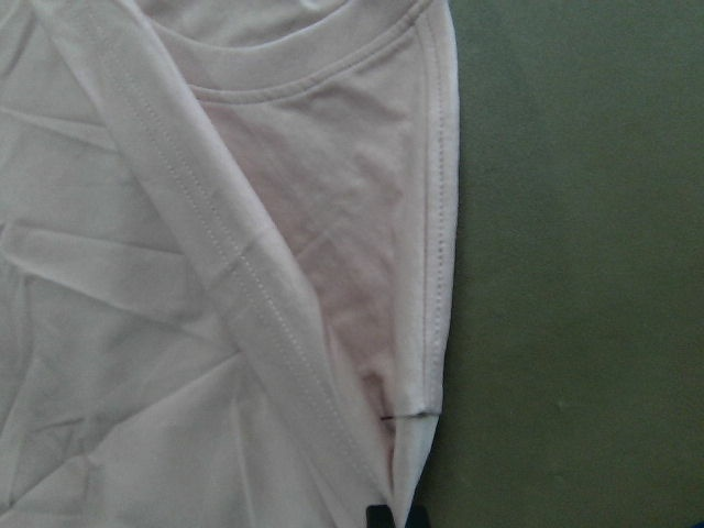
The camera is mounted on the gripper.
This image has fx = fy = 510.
Taking depth into account, pixel x=237, y=336 and pixel x=493, y=506 are 106mm apart.
The vector from pixel x=528, y=178 to pixel x=506, y=417 has a length of 82mm.
Along the camera's viewing axis, pixel x=358, y=212 is 181mm out.
Between pixel x=376, y=452 and pixel x=358, y=212, the distance is 80mm.
Along the camera's viewing axis, pixel x=493, y=506 is 173mm out.
The scene depth at pixel x=508, y=344 is 174mm.
